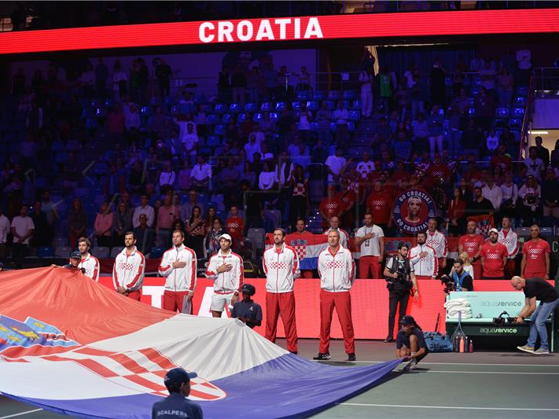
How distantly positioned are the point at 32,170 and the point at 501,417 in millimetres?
19971

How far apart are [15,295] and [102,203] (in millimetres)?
11231

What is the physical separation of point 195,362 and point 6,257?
42.6 ft

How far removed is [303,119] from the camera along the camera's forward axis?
25972 millimetres

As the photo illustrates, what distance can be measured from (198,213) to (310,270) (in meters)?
3.08

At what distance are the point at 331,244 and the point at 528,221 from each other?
6.75 m

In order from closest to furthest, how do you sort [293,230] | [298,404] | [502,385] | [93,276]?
[298,404] → [502,385] → [93,276] → [293,230]

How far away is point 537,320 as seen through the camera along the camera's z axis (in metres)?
16.2

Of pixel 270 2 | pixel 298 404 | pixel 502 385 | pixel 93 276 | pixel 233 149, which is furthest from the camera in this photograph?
pixel 270 2

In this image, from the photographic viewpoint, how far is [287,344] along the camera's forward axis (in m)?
15.8

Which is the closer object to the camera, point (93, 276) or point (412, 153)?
point (93, 276)

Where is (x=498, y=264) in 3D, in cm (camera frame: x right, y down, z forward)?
(451, 113, 1827)

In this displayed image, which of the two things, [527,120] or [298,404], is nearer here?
[298,404]

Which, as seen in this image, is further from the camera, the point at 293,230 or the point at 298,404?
the point at 293,230

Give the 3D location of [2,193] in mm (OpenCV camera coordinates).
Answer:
(-8212, -467, 26226)

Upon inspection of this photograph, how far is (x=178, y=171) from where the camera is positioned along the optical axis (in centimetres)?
2477

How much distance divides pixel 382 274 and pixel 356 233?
3.56 feet

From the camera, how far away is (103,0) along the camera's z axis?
3337cm

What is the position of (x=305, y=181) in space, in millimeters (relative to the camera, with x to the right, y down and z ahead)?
(642, -681, 21910)

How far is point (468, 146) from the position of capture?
24322 millimetres

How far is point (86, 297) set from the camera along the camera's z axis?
1288 cm

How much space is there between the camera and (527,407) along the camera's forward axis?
34.6 ft

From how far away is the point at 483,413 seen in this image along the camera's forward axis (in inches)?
402
